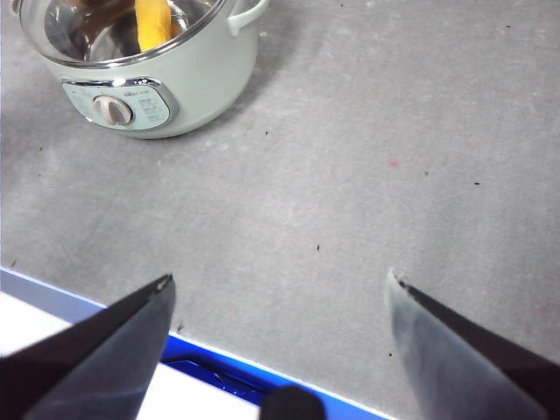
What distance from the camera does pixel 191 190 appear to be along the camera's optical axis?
1.525 feet

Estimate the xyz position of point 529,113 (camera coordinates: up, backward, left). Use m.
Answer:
(0.110, -0.457, -0.280)

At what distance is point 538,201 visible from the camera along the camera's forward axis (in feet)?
1.347

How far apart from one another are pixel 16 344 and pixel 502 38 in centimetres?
67.2

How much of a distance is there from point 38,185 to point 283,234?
0.315 meters

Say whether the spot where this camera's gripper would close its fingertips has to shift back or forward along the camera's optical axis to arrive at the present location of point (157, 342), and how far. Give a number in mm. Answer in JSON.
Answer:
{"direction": "back", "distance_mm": 21}

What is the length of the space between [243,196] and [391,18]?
32.7 centimetres

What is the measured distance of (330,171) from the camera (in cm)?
45.4

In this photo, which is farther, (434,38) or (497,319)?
(434,38)

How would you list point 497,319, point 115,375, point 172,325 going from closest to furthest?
point 115,375
point 497,319
point 172,325

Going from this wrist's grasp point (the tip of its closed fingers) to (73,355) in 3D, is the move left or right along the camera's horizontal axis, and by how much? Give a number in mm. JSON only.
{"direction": "left", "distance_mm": 42}

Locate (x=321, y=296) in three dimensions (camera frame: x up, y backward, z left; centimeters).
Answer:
(-8.8, -39.4, -3.5)

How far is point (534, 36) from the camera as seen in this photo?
50.3 cm

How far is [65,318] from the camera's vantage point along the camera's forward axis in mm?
419

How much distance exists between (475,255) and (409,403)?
0.155 metres

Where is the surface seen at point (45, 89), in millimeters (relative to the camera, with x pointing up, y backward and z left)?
(168, -559, 340)

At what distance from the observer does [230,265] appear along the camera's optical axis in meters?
0.419

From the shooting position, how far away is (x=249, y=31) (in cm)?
45.4

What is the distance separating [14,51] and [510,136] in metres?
0.703

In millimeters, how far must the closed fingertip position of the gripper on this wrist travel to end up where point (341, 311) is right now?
268

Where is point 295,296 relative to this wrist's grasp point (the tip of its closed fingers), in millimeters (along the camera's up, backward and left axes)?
(-62, -264, -8)

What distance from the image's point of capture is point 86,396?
0.079 metres

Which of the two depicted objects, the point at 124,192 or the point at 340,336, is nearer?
the point at 340,336

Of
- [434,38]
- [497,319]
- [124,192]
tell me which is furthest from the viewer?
[434,38]

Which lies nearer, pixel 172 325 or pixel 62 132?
pixel 172 325

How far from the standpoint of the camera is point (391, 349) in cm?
36.6

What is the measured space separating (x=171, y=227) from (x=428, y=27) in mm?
422
